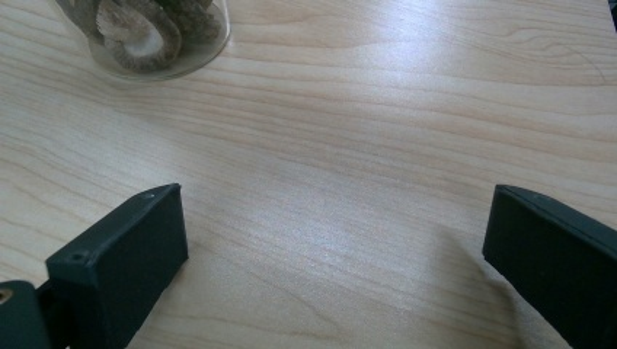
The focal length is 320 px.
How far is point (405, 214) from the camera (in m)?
0.106
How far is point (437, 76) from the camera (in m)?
0.139
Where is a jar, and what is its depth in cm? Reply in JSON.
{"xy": [150, 39], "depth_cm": 11.7}
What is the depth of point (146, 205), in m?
0.069
